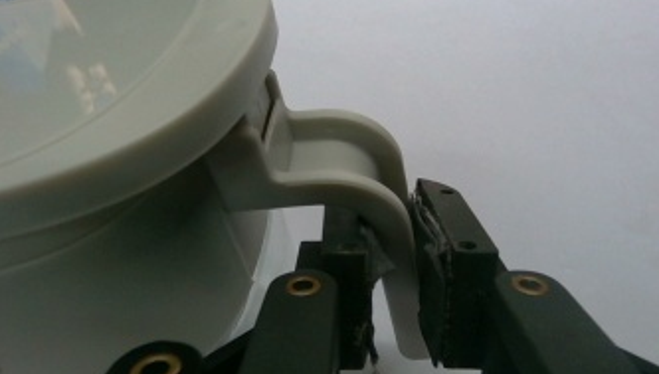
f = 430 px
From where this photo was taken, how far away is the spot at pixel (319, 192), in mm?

Approximately 83mm.

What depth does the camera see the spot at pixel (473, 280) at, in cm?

Approximately 8cm.

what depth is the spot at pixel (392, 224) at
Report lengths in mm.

Approximately 88mm.

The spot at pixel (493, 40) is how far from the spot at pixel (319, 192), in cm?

Approximately 23cm.

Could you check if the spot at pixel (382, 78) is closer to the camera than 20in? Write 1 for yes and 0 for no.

1

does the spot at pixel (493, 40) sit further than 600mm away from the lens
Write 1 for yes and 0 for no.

0

